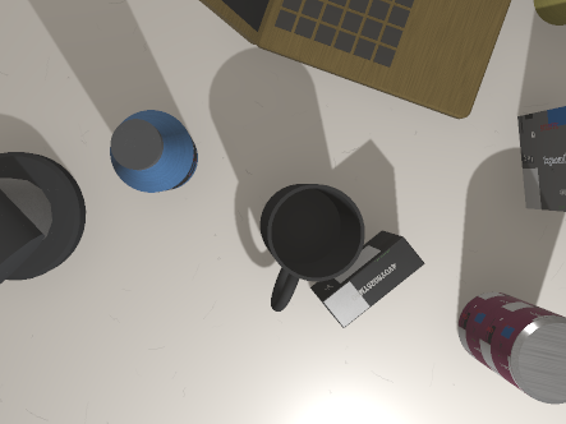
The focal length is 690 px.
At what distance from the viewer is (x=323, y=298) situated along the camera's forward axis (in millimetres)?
575

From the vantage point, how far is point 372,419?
2.147ft

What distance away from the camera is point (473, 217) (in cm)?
65.5

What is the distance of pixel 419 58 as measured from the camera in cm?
63.1

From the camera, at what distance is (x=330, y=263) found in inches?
23.48

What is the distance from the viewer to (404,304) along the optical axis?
2.140 feet
